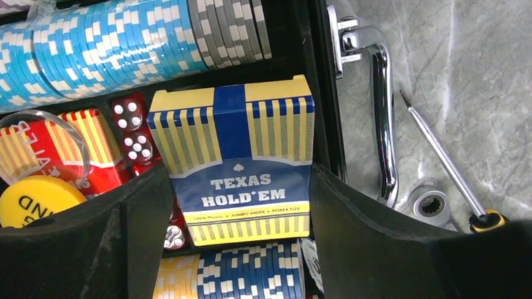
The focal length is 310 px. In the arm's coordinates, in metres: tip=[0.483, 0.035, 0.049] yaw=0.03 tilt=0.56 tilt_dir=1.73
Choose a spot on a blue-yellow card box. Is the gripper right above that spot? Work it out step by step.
Blue-yellow card box: pixel (231, 131)
Going straight down, the gripper lands at: (241, 167)
Offset right in the image ≈ 0.000 m
Offset up in the image ≈ 0.027 m
Image right, in the arm's axes = (cos(yaw), sin(yaw)) = (cos(0.03), sin(0.03)) = (1.000, 0.030)
Image up, in the arm's axes = (-sin(yaw), cos(yaw)) = (-0.030, 1.000)
Move = offset right × image right + offset up × image up = 0.000 × (1.000, 0.030) + 0.027 × (-0.030, 1.000) = (-0.001, 0.027) m
Goal = tip + move = (0.483, 0.035) + (-0.001, 0.027) = (0.482, 0.062) m
Distance to move = √((-0.001)² + 0.027²) = 0.027 m
Lined up (within 0.02 m)? 0.027 ≥ 0.02, so no
